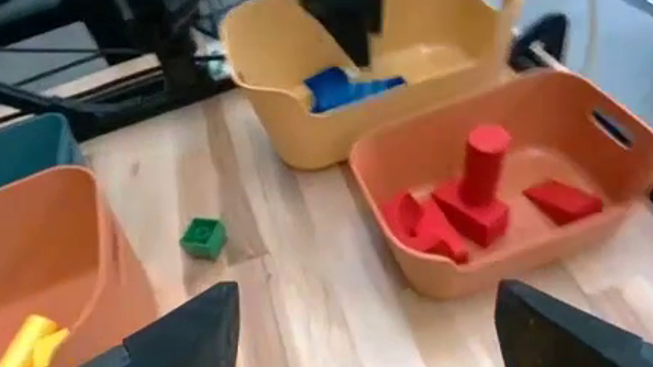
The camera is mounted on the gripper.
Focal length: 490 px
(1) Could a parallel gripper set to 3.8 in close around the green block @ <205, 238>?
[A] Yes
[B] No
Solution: A
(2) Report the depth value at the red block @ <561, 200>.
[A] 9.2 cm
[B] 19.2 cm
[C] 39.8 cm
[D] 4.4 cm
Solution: C
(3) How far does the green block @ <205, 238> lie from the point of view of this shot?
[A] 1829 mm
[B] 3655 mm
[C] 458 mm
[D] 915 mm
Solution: C
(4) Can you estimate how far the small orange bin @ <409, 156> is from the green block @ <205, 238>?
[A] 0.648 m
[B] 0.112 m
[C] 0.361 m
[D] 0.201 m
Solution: D
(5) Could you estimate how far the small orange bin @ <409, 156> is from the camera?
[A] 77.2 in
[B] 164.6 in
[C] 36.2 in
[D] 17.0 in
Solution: D
